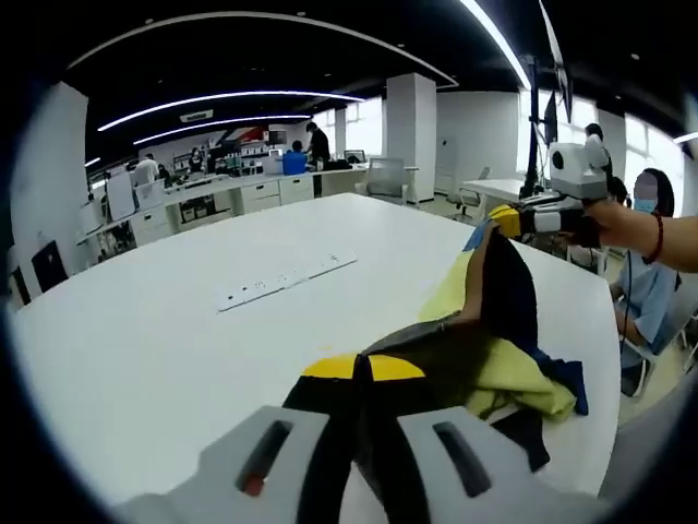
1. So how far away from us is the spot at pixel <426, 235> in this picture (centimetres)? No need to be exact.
63 centimetres.
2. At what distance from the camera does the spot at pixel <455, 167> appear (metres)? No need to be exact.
4.61 metres.
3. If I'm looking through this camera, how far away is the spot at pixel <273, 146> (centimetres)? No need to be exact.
463 centimetres.
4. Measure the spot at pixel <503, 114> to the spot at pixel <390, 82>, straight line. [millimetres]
2437 millimetres.
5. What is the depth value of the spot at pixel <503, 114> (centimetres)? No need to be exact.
337 centimetres.
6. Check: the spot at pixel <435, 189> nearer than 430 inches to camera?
Yes.
